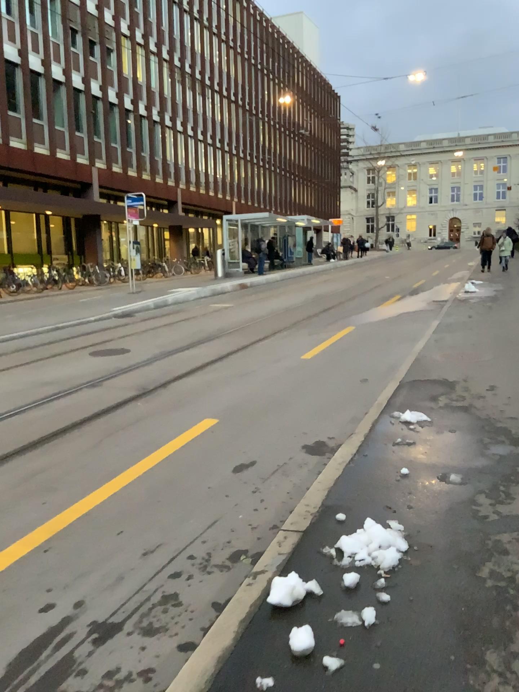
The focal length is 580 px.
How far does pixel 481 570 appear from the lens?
2.59m

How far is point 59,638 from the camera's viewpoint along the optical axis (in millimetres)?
2477

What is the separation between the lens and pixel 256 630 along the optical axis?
7.60 ft

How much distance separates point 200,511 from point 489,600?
1790mm

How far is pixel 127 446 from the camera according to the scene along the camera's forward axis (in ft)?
15.9

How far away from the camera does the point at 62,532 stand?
3.37 metres

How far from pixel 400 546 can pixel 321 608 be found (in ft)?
2.04

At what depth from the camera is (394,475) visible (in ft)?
12.2

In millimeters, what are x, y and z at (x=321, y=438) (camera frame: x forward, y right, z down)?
(4777, 525, 825)

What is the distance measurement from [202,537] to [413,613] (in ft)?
4.29

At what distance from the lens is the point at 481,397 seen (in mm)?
4969

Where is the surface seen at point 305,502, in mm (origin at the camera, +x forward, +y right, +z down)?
(3502, 286, 999)

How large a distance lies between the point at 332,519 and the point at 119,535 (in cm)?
123

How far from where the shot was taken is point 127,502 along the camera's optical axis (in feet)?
12.3

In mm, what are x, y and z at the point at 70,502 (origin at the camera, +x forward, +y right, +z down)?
(3779, -1234, 1078)

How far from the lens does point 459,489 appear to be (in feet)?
11.2
